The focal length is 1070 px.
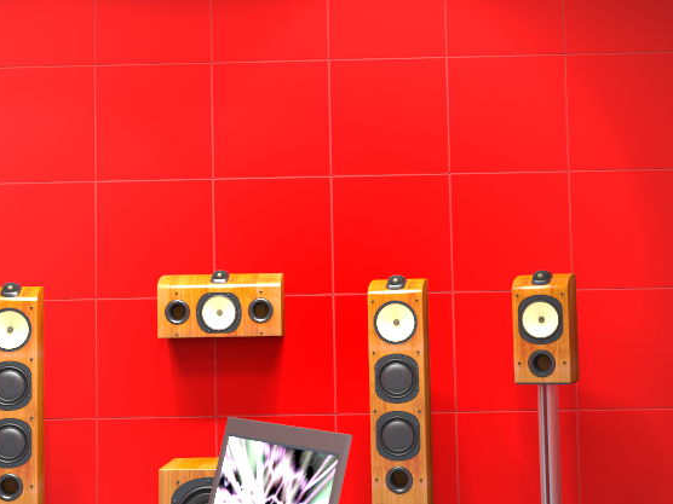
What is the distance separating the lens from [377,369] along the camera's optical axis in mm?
3960

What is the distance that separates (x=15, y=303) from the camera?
3958 millimetres

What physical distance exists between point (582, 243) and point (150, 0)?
2105 mm

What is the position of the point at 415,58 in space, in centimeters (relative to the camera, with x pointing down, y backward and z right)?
(-82, -457, 34)

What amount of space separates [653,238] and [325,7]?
1.69 m

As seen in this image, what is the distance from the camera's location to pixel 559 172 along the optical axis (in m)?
4.53

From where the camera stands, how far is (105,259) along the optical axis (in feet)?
14.8

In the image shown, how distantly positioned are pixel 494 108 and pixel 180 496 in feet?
6.74

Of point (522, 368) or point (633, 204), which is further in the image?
point (633, 204)

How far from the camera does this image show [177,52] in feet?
15.0

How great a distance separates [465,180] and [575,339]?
869mm

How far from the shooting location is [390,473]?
3920 mm

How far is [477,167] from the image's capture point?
4533 mm

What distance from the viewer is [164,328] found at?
14.0 feet

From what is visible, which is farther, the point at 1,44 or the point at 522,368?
the point at 1,44

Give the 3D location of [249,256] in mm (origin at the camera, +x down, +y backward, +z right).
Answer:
(20, -4512, -364)

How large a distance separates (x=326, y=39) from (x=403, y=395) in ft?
5.25

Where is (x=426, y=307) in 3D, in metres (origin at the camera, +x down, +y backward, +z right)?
(0.21, -4.09, 0.34)

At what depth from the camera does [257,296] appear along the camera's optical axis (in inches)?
168

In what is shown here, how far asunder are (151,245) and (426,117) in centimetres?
128

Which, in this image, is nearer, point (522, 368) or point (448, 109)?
point (522, 368)
